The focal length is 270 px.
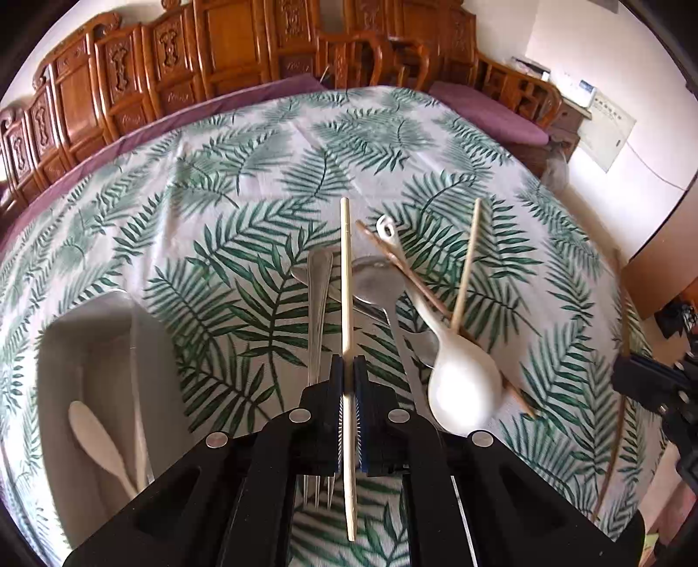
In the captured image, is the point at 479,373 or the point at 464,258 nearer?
the point at 479,373

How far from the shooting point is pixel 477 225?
230mm

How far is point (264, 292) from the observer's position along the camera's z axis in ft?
0.622

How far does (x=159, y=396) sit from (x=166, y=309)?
0.278ft

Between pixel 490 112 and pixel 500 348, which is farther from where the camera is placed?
pixel 490 112

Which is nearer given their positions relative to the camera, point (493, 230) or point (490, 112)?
point (493, 230)

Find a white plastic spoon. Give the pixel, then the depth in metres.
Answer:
[462, 384], 0.139 metres

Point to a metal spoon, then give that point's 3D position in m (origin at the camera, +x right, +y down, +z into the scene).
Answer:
(371, 284), at (0.017, -0.009, 0.197)

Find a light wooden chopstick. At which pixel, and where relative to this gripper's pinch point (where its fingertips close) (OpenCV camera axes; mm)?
(346, 284), offset (-1, -42, 18)

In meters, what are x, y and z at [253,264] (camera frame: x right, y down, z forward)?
(-0.074, -0.026, 0.200)

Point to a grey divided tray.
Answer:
[52, 349]

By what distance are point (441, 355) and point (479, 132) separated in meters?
0.426

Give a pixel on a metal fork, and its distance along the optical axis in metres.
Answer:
(318, 297), 0.189 metres

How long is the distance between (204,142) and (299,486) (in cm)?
42.7

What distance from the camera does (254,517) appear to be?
0.133 ft

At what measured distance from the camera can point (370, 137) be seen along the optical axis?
313mm

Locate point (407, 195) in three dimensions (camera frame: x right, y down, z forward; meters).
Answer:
(0.059, -0.102, 0.252)

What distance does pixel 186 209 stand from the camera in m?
0.233

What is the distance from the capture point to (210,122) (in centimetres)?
34.5

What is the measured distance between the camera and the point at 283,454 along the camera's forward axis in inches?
2.47

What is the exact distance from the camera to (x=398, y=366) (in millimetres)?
167

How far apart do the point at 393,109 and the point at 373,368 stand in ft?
1.419
